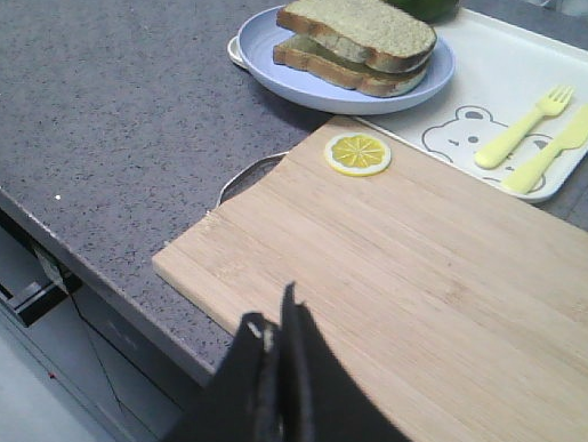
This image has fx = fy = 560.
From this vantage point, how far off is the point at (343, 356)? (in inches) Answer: It's 14.4 inches away.
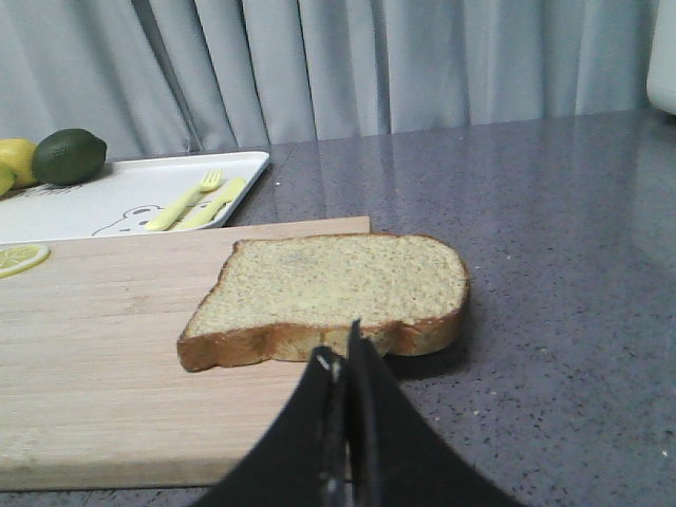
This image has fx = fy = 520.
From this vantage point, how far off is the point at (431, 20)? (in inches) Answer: It's 26.6 inches away.
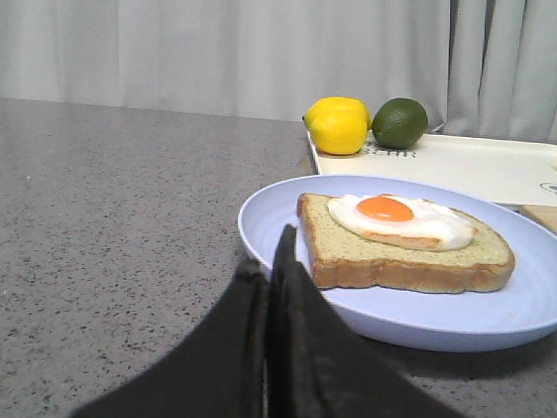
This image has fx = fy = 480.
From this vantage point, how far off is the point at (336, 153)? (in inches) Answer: It's 23.1 inches away.
